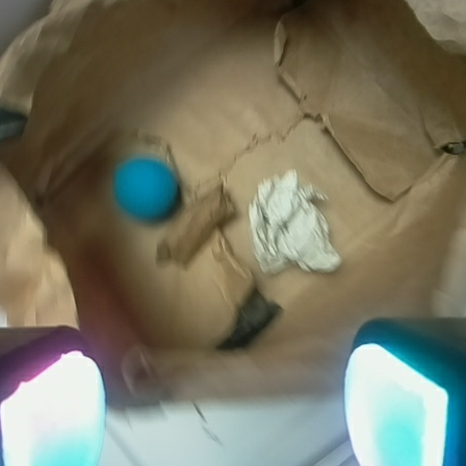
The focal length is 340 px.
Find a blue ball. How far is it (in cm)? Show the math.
Location: (144, 182)
Opposite edges: (113, 189), (178, 189)
Span in pixels = 178 - 113 = 65 px
Actual span: about 4.2 cm
Distance = focal length * actual span / span in pixels = 340 * 4.2 / 65 = 22.0 cm
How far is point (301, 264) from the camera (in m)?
0.22
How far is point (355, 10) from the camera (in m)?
0.23
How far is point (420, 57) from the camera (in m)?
0.21
